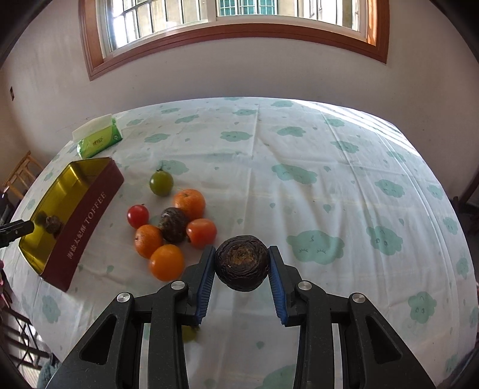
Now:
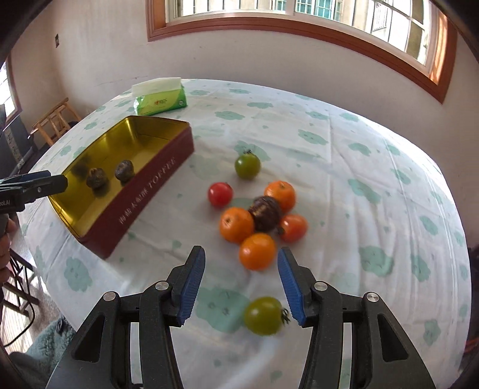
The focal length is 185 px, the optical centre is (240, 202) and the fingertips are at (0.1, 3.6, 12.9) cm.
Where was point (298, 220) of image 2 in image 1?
[204, 223]
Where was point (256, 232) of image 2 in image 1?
[164, 244]
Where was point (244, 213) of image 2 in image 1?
[150, 229]
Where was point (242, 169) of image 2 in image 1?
[156, 188]
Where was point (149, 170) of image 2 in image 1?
[82, 208]
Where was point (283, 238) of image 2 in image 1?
[192, 245]
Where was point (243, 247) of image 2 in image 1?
[151, 260]
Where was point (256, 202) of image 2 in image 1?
[162, 216]
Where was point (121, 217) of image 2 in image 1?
[68, 253]
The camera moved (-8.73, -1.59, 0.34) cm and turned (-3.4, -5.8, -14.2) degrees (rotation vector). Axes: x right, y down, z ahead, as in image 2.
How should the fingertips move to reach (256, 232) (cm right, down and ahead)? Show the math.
Same point in image 1: (164, 244)
Lens distortion: small
Corrected for the turn = (164, 244) rotated by (3.4, 5.8, 14.2) degrees = (179, 215)
Parallax in x = 179 − 256 = -77 px
Pixels from centre = 179 − 240 = -61 px
Depth = (focal length × move right − pixels from centre × move ahead) / parallax = (185 × (-8.73) − (-61) × 0.34) / (-77) = (-1615.05 − (-20.74)) / (-77) = -1594.31 / (-77) = 20.7 cm
Right of the camera = (x − centre x) × depth / focal length = (256 − 240) × 20.7 / 185 = 1.8 cm
Down from the camera = (y − centre y) × depth / focal length = (232 − 202) × 20.7 / 185 = 3.4 cm
Offset = (right, down, depth) − fingertips = (1.8, 3.4, 20.7) − (0.1, 3.6, 12.9) = (1.7, -0.2, 7.8) cm
Between the fingers? no
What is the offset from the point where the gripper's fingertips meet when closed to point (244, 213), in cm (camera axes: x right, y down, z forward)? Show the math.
Same point in image 1: (150, 229)
Lens distortion: too large to triangulate
Depth by eye ≈ 18.8 cm
Right of the camera = (x − centre x) × depth / focal length = (244 − 240) × 18.8 / 185 = 0.4 cm
Down from the camera = (y − centre y) × depth / focal length = (213 − 202) × 18.8 / 185 = 1.1 cm
Offset = (right, down, depth) − fingertips = (0.4, 1.1, 18.8) − (0.1, 3.6, 12.9) = (0.3, -2.5, 5.9) cm
Between the fingers? no
